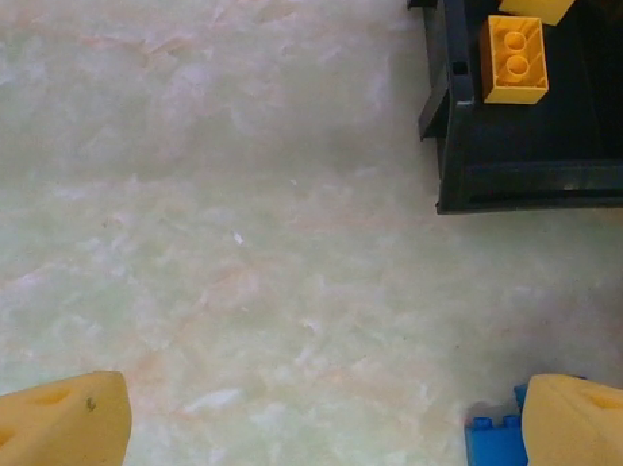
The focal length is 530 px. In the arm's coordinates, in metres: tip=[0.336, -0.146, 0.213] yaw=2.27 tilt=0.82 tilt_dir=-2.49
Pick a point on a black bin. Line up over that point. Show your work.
Black bin: at (537, 184)
Spot straight below the gripper: (310, 368)
Error right in the image: about 0.114 m
Error up in the image: about 0.092 m
Image right, in the arm's axes = (cos(yaw), sin(yaw)) = (cos(2.27), sin(2.27)) = (-0.644, 0.765)
Image up, in the arm's axes = (-sin(yaw), cos(yaw)) = (-0.765, -0.644)
Move = error right * image right + error up * image up = 0.114 * (-0.644, 0.765) + 0.092 * (-0.765, -0.644) = (-0.144, 0.028) m
Goal = tip + move = (0.336, -0.146) + (-0.144, 0.028) = (0.192, -0.118) m
Distance to move = sqrt((-0.144)^2 + 0.028^2) = 0.147 m
Lined up before the move (within 0.02 m)? 0.147 >= 0.02, so no
